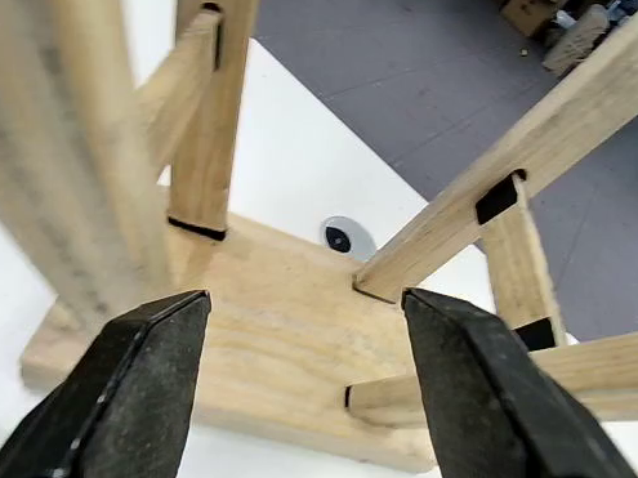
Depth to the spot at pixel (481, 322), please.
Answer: 7.0 cm
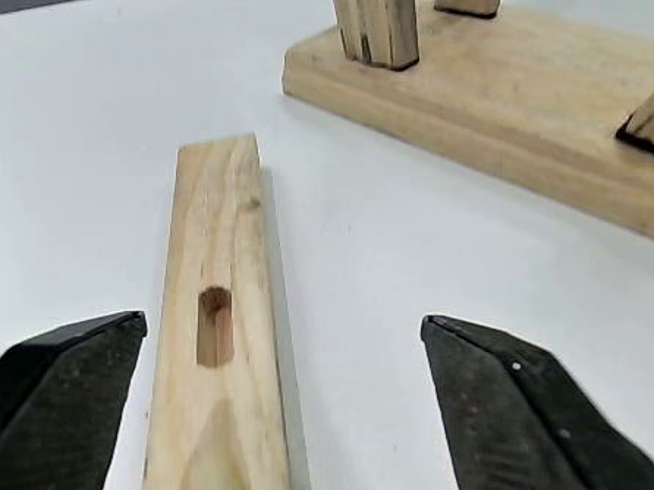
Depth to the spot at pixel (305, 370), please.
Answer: 15.6 cm
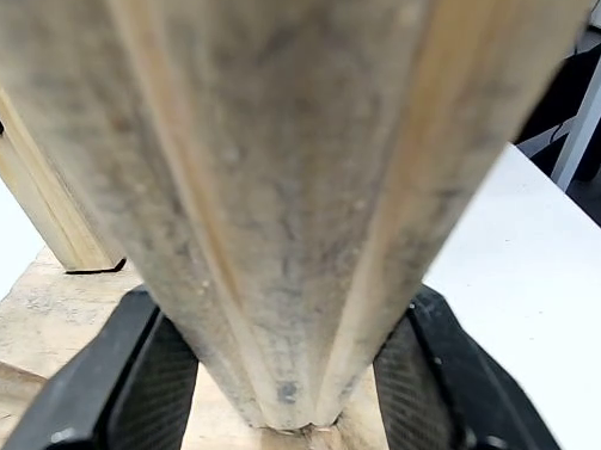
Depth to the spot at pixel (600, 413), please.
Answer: 15.7 cm
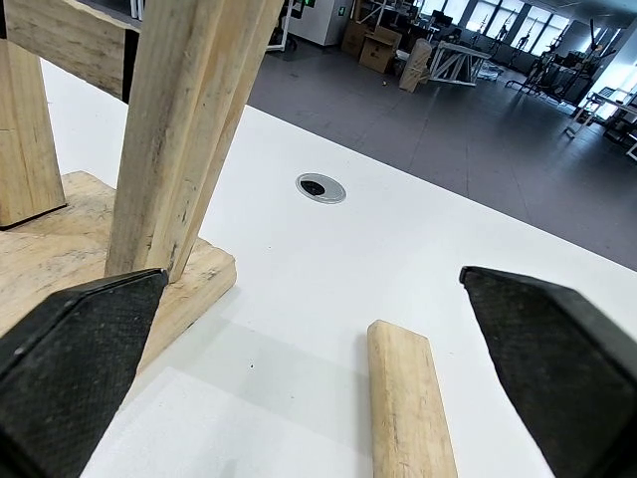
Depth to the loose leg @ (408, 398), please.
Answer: 15.9 cm
